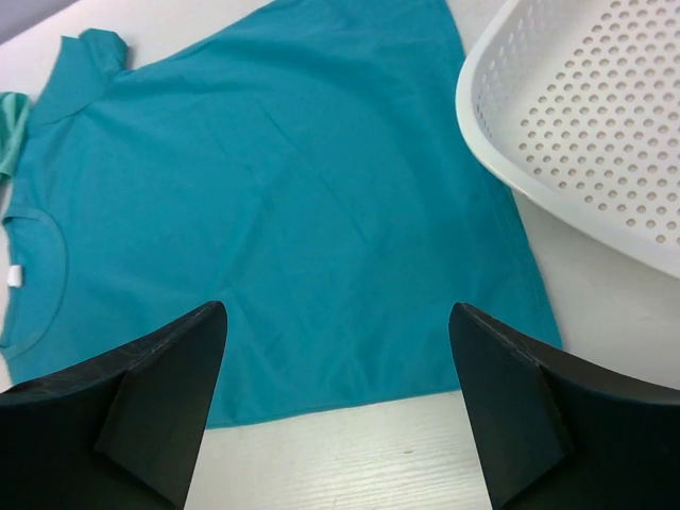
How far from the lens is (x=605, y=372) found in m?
0.082

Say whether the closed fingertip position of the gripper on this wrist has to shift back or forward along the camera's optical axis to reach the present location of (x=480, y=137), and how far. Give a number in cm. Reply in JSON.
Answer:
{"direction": "forward", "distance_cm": 11.3}

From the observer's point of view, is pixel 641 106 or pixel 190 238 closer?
pixel 641 106

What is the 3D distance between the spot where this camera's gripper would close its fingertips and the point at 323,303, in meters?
0.218

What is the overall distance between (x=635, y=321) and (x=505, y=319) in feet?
0.276

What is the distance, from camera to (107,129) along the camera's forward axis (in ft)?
1.676

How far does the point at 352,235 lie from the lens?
37.1 centimetres

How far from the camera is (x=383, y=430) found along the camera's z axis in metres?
0.328

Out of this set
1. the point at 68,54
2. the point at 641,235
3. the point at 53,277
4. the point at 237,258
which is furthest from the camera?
the point at 68,54

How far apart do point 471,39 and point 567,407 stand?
0.381 metres

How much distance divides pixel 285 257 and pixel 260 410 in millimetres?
137

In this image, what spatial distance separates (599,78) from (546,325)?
0.648ft

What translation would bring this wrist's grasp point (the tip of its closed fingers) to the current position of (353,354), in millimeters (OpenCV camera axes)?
(16, 65, 197)

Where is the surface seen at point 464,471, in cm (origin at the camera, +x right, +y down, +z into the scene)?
(9.3, 15.9, 30.3)

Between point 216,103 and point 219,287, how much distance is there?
8.14 inches

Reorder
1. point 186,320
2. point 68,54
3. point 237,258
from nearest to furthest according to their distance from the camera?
point 186,320, point 237,258, point 68,54

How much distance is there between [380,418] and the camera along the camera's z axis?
331 mm

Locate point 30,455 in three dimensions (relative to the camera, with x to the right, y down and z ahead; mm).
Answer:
(-43, 28, 58)

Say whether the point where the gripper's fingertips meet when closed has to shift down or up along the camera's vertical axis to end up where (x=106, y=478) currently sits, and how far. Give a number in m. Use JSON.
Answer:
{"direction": "down", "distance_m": 0.023}

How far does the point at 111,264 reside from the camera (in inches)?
18.21

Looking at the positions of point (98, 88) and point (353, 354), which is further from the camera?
point (98, 88)

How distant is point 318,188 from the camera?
0.393 metres

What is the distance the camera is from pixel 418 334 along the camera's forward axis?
0.332 m

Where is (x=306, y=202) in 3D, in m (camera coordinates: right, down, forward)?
(-0.029, -0.048, 0.394)

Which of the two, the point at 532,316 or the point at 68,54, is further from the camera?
the point at 68,54

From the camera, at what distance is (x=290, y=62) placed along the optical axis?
0.435 meters

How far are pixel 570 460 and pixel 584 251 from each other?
276 millimetres
